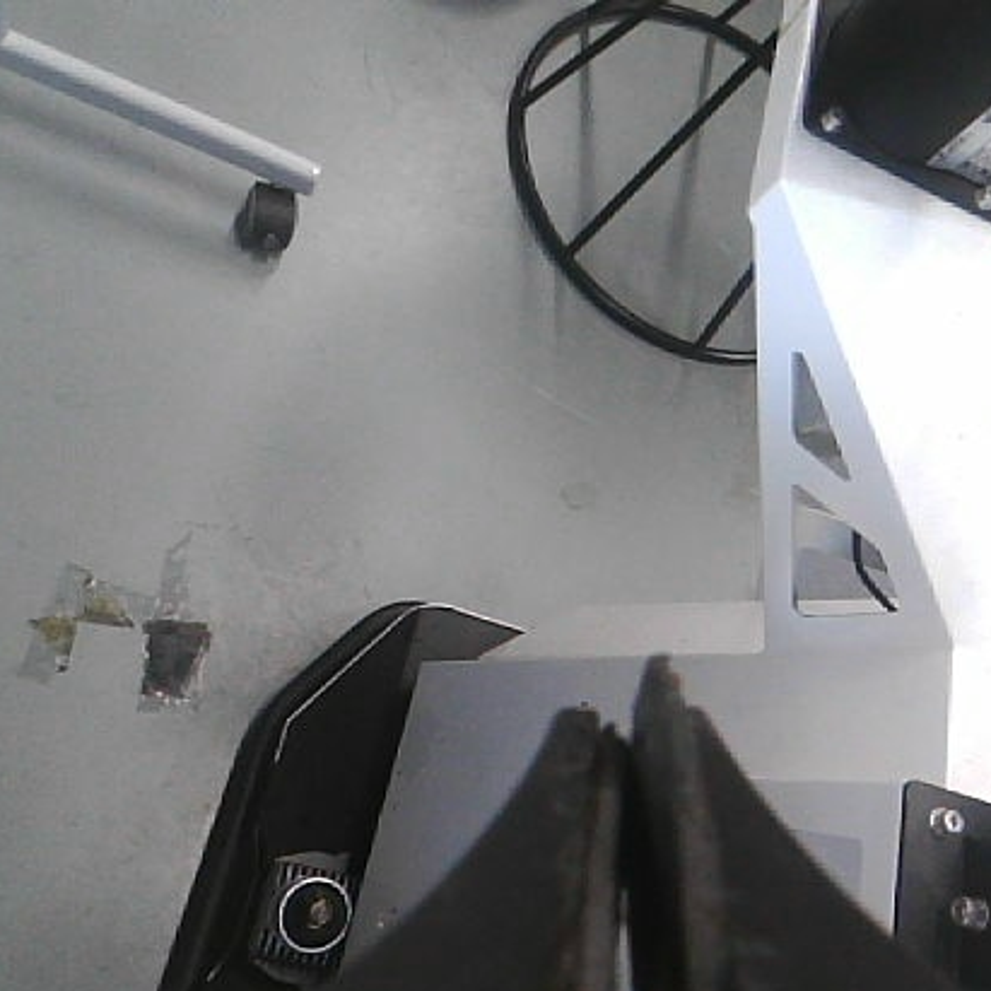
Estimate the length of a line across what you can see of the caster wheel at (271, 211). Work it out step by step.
Real size ≈ 7.3 cm
Edge pixels: (251, 252), (283, 188)
Apparent size = sqrt((283 - 251)^2 + (252 - 188)^2) = 72 px
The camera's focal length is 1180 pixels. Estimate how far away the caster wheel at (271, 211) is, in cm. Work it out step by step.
Distance from the camera = focal length * real size / apparent size = 1180 * 7.3 / 72 = 119.6 cm
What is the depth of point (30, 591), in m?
0.99
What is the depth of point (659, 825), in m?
0.10
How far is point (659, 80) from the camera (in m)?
1.52
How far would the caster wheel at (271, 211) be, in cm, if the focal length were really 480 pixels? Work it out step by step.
Distance from the camera = focal length * real size / apparent size = 480 * 7.3 / 72 = 48.7 cm
